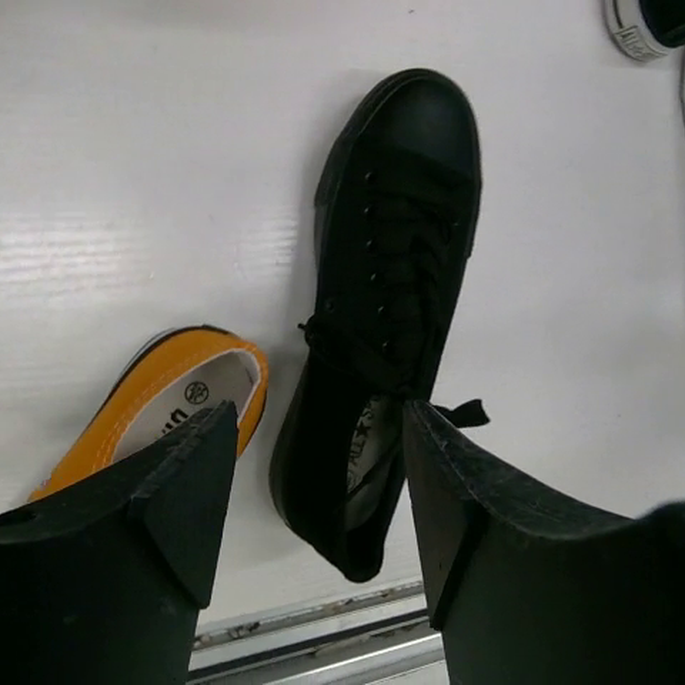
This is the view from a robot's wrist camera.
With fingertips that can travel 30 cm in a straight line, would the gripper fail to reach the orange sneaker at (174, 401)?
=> nope
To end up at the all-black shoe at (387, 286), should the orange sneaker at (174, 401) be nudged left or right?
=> right
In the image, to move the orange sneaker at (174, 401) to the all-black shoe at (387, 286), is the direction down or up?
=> up
